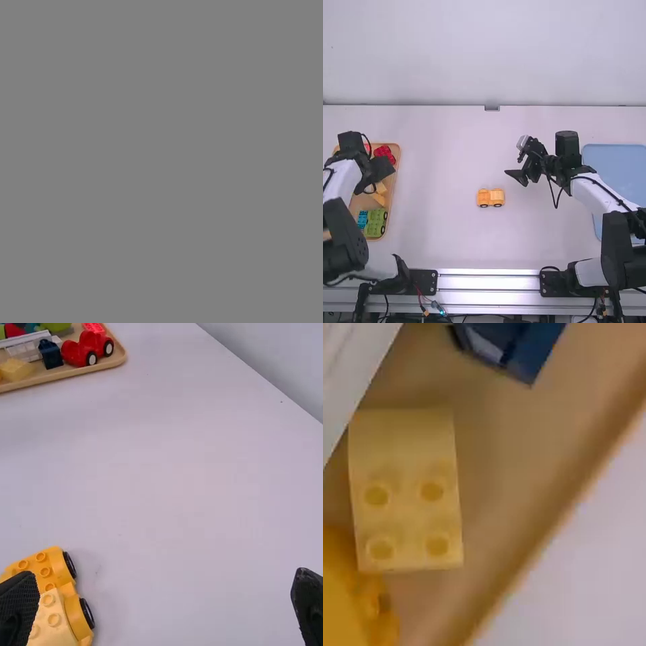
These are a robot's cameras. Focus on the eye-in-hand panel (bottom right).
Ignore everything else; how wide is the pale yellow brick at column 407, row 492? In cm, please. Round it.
3
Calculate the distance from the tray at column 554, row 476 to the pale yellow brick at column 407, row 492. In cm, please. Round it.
5
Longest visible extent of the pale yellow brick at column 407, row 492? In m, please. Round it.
0.05
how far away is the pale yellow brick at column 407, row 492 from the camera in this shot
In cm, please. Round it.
16
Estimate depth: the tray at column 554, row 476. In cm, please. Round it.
19
